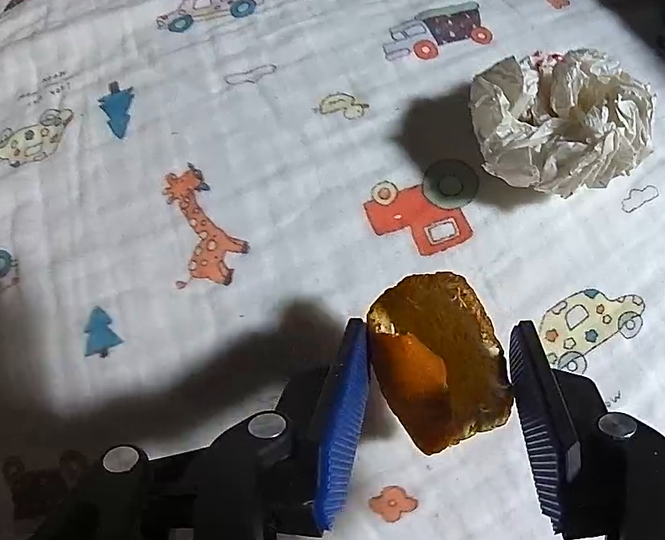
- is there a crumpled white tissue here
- Yes.
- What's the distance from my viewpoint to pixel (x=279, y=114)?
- That's 7.7 inches.
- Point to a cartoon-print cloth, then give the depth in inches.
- (x=197, y=114), 7.8 inches
